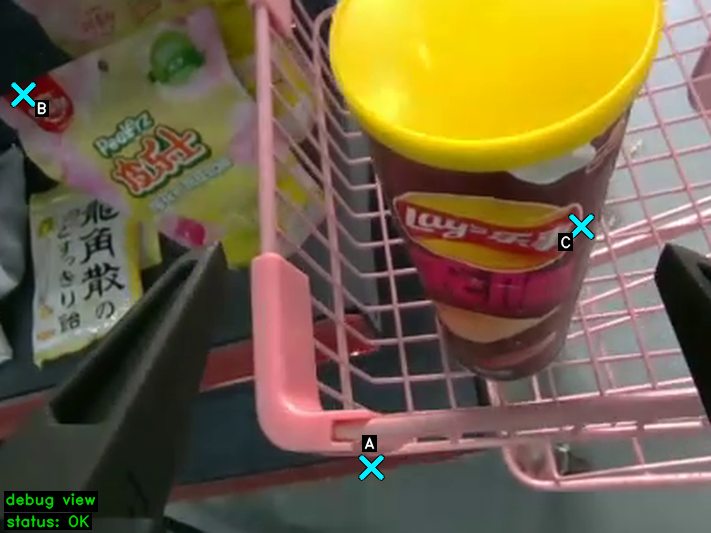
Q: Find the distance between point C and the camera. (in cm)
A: around 14.5 cm
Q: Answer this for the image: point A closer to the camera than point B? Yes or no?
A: no
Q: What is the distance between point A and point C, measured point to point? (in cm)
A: around 76.7 cm
